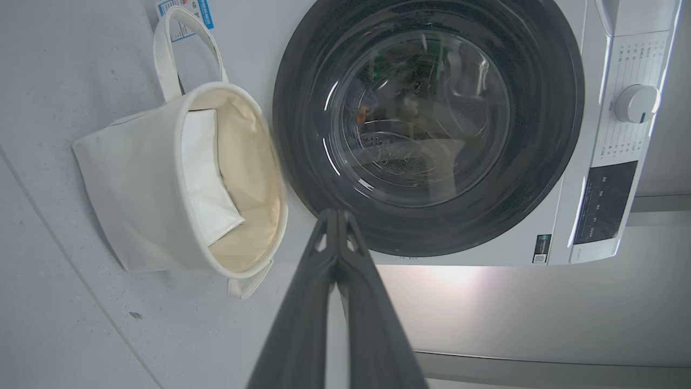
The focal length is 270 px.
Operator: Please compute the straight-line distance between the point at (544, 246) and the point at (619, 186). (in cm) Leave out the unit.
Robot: 15.0
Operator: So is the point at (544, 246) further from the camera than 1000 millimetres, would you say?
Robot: Nope.
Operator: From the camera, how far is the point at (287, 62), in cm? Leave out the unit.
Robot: 41.7
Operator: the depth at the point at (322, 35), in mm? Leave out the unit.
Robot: 396
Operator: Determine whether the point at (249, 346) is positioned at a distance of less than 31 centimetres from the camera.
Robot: Nope.
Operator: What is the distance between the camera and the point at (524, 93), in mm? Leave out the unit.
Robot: 374
